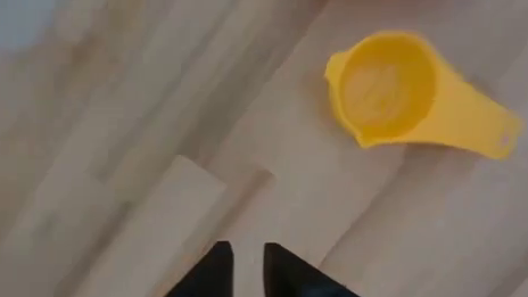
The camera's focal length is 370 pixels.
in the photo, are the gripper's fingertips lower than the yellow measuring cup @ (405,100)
yes

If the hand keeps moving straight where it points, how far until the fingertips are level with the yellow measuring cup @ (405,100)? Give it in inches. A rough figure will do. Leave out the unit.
6

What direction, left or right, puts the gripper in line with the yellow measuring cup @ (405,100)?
right

